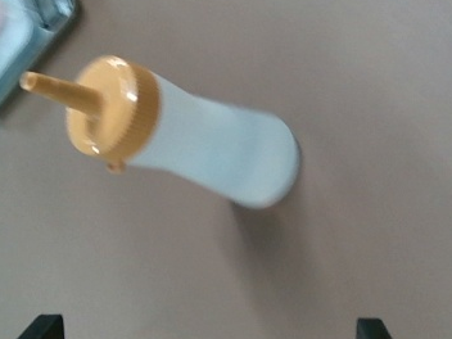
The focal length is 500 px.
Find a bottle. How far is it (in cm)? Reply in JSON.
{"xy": [131, 118], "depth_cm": 23.9}
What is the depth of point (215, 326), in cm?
37.5
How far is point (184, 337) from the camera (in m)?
0.39
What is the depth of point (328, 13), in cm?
37.8
